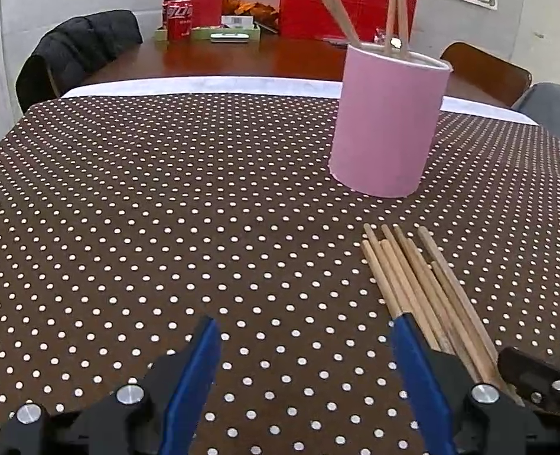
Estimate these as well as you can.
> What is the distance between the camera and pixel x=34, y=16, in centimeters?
93.3
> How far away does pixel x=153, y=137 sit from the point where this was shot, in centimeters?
33.0
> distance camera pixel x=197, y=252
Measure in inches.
8.3
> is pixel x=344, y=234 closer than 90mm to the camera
nope
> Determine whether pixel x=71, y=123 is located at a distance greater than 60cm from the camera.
nope
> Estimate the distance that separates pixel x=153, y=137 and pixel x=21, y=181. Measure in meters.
0.135
